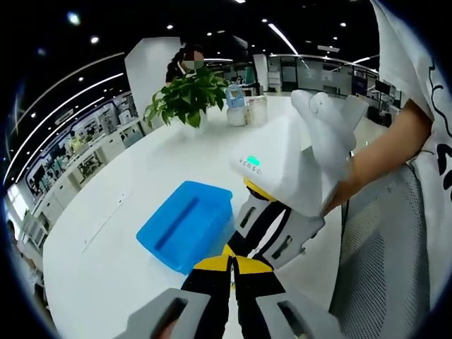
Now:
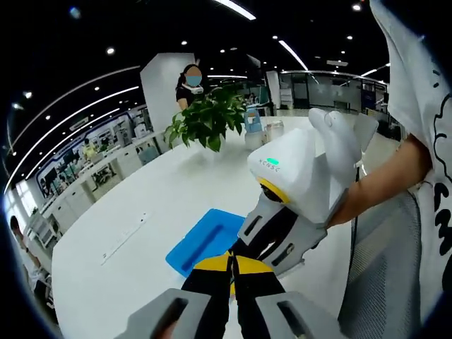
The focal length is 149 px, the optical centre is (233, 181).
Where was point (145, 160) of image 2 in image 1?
[129, 145]
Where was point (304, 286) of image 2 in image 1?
[289, 266]
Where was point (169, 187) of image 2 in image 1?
[149, 166]
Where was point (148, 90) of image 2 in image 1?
[133, 77]
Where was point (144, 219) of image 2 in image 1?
[122, 200]
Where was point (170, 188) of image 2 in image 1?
[149, 167]
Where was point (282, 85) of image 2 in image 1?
[270, 68]
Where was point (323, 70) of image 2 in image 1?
[314, 54]
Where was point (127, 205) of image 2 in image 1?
[108, 188]
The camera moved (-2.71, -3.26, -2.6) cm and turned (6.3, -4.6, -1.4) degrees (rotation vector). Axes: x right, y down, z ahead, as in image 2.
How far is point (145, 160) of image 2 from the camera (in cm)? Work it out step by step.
Same point in image 1: (129, 145)
Lens distortion: too large to triangulate
Estimated depth ≈ 302.8 cm
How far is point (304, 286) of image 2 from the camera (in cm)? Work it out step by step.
Same point in image 1: (289, 266)
Lens distortion: too large to triangulate
Estimated depth ≈ 19.8 cm
